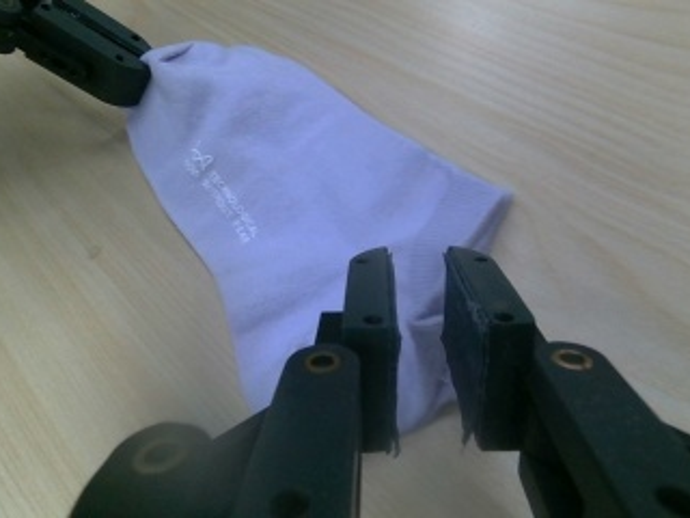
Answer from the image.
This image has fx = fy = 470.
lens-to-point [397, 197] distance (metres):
0.16
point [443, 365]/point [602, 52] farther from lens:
point [602, 52]
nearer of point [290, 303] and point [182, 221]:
point [290, 303]
